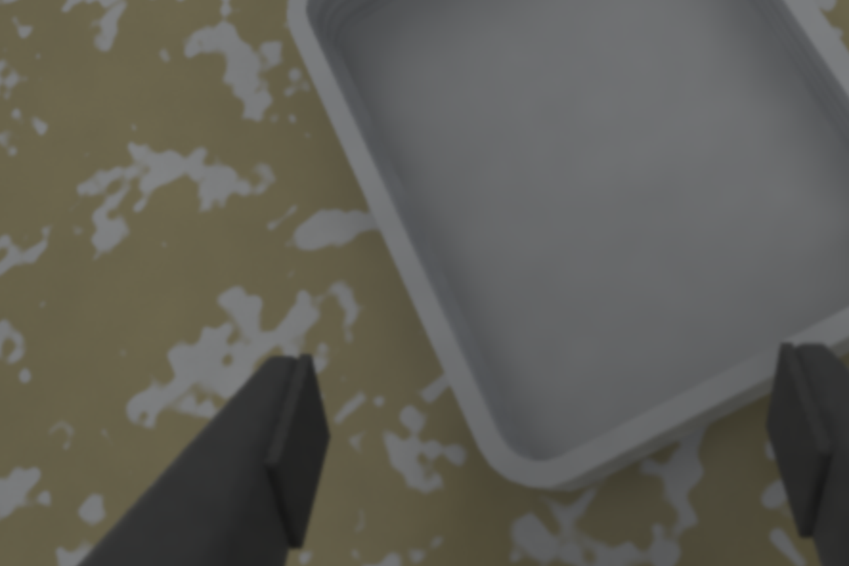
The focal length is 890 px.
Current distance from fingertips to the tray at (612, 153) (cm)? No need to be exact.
6 centimetres
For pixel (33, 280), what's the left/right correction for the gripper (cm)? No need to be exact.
11 centimetres to the left
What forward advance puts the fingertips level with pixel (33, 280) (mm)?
63 millimetres
